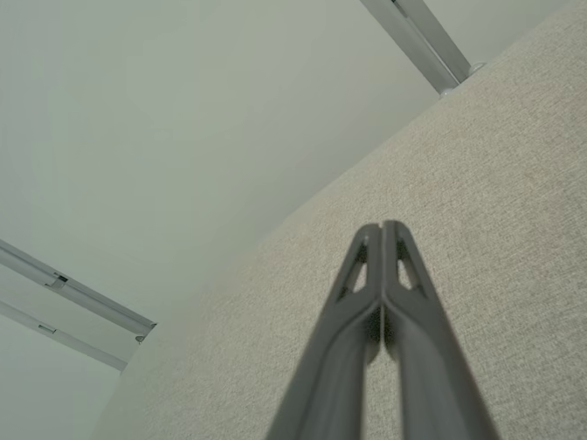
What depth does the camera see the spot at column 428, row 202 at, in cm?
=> 30.6 centimeters.
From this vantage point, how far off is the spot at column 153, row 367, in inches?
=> 22.9 inches.
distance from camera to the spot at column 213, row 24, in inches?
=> 28.4 inches.
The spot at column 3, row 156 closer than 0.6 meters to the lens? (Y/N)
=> N.
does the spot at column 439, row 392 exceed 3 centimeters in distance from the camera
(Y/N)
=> Y.
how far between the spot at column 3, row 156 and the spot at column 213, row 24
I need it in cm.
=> 53.7 centimeters.
